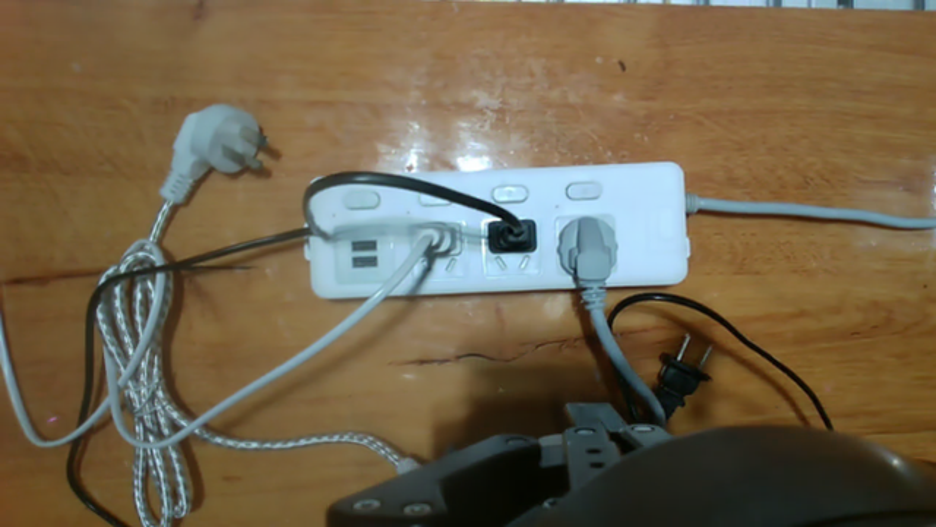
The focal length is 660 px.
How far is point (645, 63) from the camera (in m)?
0.41
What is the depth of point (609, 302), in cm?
40.4
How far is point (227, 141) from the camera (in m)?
0.38
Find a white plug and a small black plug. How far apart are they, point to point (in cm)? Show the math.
White plug: pixel (220, 139), depth ≈ 37.4 cm
Small black plug: pixel (680, 375), depth ≈ 39.0 cm
Offset across the image ≈ 29.7 cm
Depth offset = 39.0 − 37.4 = 1.6 cm
Distance = √(offset across the image² + depth offset²) = √(29.7² + 1.6²) = 29.7 cm
